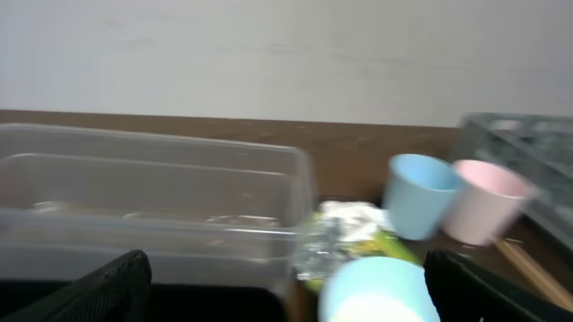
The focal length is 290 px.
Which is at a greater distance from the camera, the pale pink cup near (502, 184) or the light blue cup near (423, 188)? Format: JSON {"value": "pale pink cup"}
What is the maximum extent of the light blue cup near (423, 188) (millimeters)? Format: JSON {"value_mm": 101}
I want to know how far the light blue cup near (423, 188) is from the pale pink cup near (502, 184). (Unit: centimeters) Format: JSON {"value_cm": 12.6}
